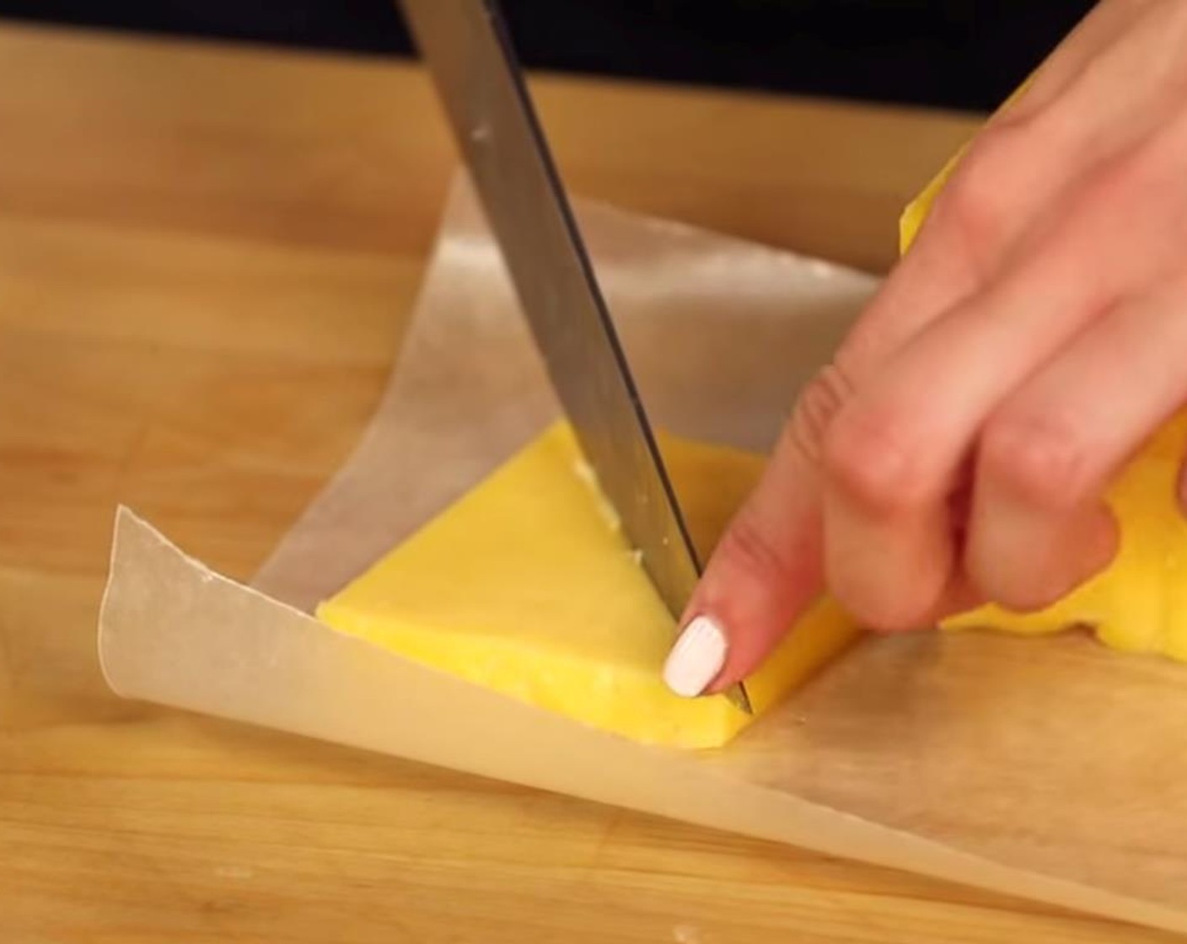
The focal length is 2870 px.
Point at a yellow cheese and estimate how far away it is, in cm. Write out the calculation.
Location: (569, 595)
Endpoints: (322, 604), (849, 638)
Size in pixels = sqrt((849 - 322)^2 + (638 - 604)^2) = 528 px
Real size ≈ 9.3 cm
Depth = focal length * real size / size in pixels = 2870 * 9.3 / 528 = 50.6 cm
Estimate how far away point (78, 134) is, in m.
0.668
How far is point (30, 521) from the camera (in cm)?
54.7
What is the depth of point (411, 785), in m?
0.480
